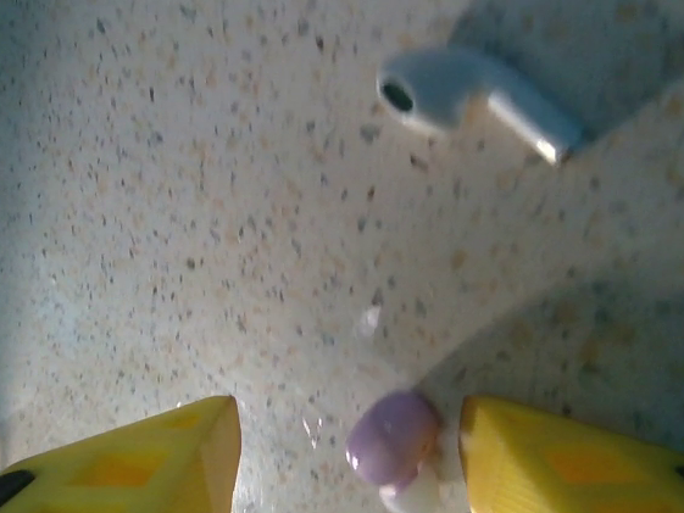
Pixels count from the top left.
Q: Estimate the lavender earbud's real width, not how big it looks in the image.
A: Approx. 1.6 centimetres
